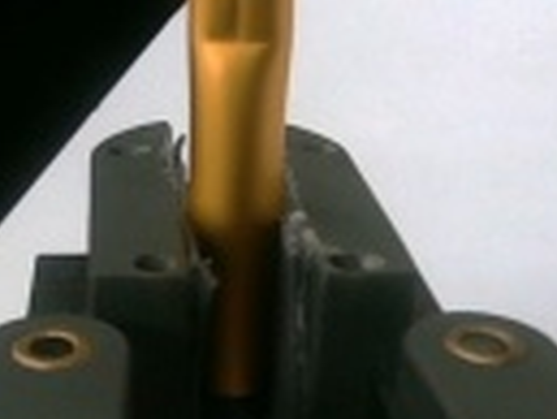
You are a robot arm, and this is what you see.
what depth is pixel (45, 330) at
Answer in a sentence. Pixel (45, 330) sits about 77 millimeters away.
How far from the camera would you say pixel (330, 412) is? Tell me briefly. Estimated at 86 millimeters.
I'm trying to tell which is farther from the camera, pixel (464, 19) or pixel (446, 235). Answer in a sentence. Pixel (464, 19), it's more distant.
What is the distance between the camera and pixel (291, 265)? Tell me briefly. About 93 millimeters.
